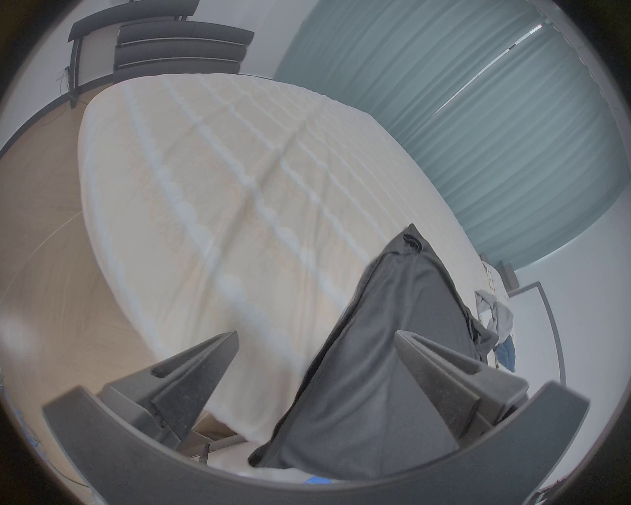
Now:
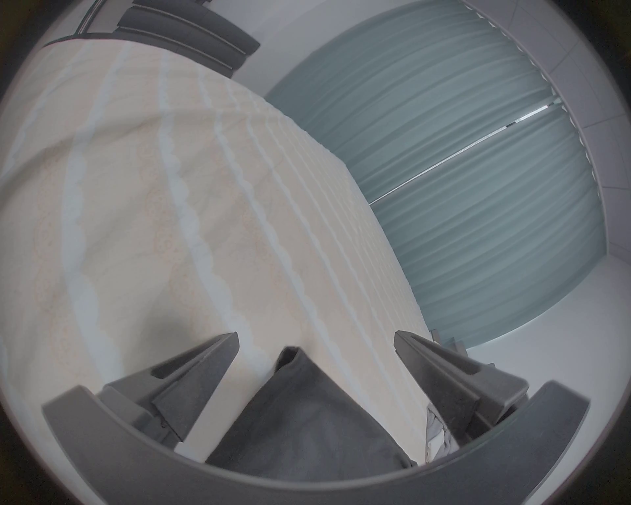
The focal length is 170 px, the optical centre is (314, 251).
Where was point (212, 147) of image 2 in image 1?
[326, 130]
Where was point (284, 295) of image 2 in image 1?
[377, 183]
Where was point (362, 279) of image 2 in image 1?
[407, 188]
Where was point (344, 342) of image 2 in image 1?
[405, 207]
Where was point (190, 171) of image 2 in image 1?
[330, 142]
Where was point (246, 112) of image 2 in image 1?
[315, 105]
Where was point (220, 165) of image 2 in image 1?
[334, 138]
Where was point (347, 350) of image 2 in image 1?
[407, 211]
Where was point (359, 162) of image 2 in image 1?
[383, 109]
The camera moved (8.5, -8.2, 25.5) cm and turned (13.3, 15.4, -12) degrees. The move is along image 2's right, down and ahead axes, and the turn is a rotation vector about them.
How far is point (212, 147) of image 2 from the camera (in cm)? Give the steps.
Match in image 1: (326, 130)
Lens distortion: too large to triangulate
Estimated depth ≈ 14.6 cm
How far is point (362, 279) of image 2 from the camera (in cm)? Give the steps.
Match in image 1: (407, 188)
Lens distortion: too large to triangulate
Estimated depth ≈ 32.1 cm
